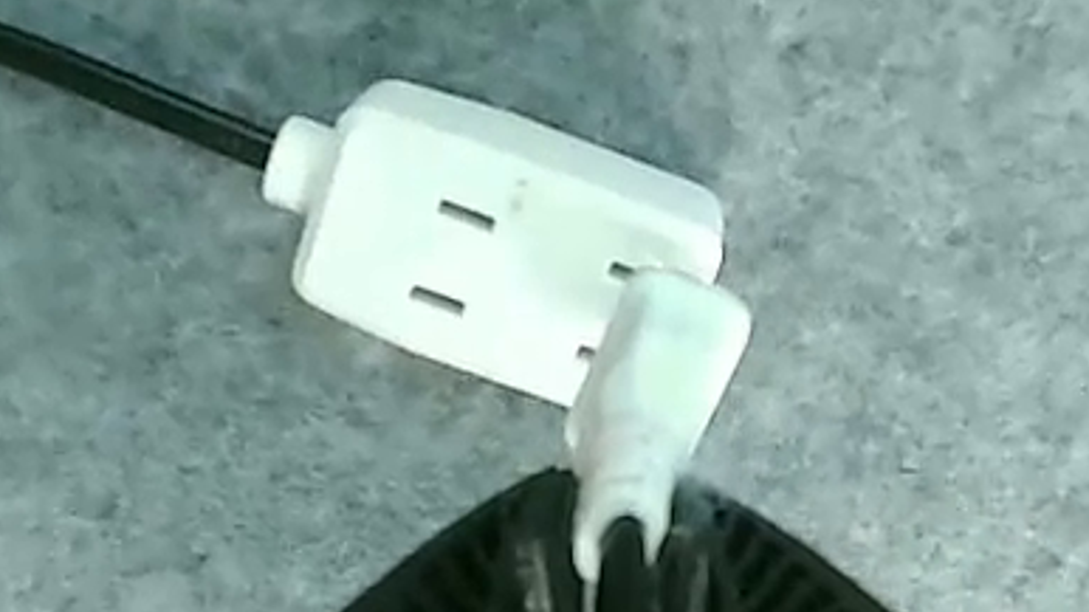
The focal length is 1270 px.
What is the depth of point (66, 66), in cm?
16.1
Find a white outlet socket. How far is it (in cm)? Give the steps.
Position in the image: (503, 249)
Edges: (437, 363), (529, 120)
Size in pixels = sqrt((529 - 437)**2 + (363 - 120)**2) = 260 px
True size ~ 3.3 cm
Distance = focal length * true size / size in pixels = 1270 * 3.3 / 260 = 16.1 cm
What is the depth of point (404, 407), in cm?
18.4
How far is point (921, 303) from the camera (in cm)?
17.7
